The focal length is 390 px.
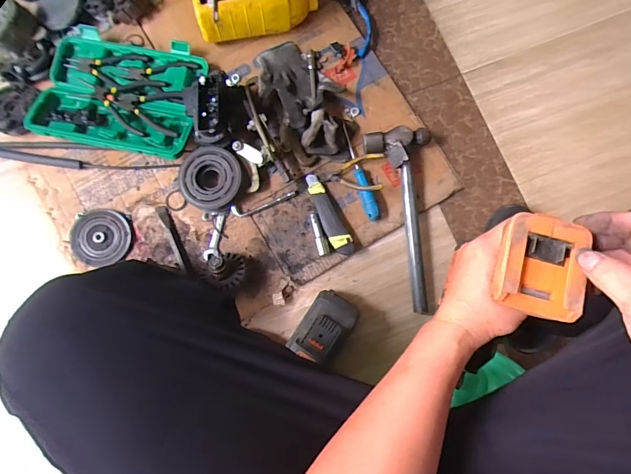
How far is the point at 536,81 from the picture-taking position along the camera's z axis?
754 millimetres

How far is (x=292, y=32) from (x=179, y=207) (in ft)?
1.355

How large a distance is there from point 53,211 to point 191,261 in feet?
0.935

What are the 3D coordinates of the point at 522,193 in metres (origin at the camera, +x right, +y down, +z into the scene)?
(0.385, -0.081, 0.716)

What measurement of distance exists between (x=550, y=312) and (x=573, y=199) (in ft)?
1.713

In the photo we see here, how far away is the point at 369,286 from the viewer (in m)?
0.689

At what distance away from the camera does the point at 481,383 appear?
479 mm

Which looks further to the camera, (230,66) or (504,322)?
(230,66)

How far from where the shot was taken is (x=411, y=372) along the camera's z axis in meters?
0.316

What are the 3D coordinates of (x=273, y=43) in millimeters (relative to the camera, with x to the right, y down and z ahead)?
(-83, -384, 765)

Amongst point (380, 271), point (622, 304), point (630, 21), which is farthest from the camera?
point (630, 21)

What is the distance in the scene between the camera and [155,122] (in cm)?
72.6

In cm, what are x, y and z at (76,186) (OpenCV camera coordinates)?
(-46.4, -9.9, 74.9)

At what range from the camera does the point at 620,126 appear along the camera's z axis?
0.732 metres

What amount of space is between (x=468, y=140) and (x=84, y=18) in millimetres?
812

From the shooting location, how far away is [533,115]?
739 millimetres

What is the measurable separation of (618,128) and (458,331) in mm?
675

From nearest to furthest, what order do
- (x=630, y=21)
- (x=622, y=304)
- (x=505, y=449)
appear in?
(x=622, y=304) < (x=505, y=449) < (x=630, y=21)

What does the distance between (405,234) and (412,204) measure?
0.057 meters

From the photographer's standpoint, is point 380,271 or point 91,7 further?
point 91,7

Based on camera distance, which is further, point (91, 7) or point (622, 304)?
point (91, 7)

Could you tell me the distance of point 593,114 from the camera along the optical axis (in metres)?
0.737

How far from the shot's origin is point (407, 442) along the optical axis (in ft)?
0.932
